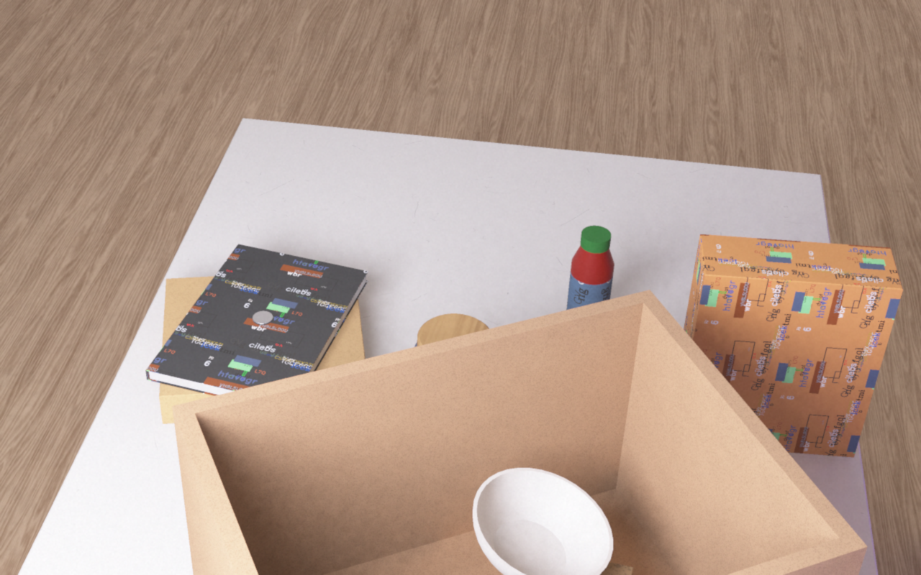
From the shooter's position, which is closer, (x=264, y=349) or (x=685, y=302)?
(x=264, y=349)

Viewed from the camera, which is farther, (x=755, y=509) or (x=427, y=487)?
(x=427, y=487)

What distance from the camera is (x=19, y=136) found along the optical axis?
9.447ft

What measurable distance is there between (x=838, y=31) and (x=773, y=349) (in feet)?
7.672

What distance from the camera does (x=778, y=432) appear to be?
1303 millimetres

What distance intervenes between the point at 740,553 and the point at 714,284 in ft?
0.804

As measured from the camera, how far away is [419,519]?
118.5 centimetres

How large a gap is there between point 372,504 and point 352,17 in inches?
93.12

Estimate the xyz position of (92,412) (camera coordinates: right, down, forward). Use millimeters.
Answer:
(-592, 202, 2235)

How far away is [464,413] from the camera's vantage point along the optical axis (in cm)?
112.9

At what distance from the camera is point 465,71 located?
124.63 inches

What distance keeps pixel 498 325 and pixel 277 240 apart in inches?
11.10

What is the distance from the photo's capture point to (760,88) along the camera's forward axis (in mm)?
3151

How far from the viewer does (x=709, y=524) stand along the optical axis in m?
1.112

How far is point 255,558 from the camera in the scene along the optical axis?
1.132m

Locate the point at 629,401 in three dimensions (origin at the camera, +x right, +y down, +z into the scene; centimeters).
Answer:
(14.6, 9.9, 120.2)

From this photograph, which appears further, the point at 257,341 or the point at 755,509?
the point at 257,341

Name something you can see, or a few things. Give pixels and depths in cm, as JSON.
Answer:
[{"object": "bottle", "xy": [591, 269], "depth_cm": 139.2}, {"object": "bowl", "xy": [540, 525], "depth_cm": 113.5}]
